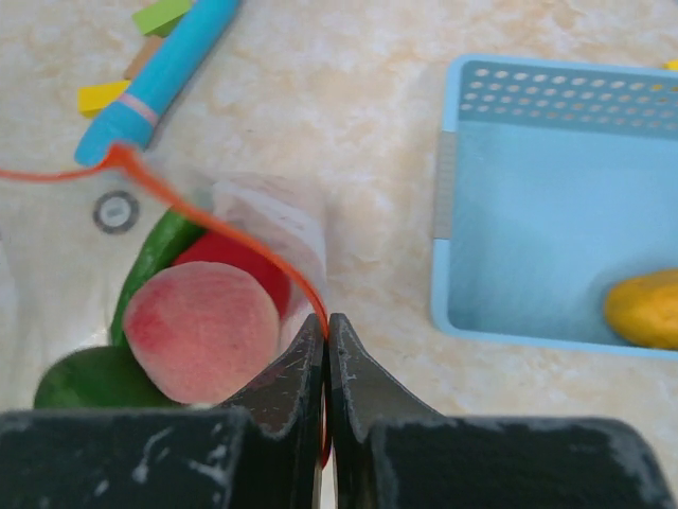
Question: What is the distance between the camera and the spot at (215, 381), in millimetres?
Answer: Roughly 221 mm.

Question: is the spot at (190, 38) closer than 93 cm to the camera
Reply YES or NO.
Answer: YES

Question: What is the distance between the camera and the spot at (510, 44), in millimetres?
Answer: I'd estimate 437 mm.

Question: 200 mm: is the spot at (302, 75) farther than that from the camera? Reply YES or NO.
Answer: YES

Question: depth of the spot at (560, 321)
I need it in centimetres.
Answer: Somewhere near 37.9 cm.

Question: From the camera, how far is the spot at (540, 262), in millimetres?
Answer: Approximately 389 mm.

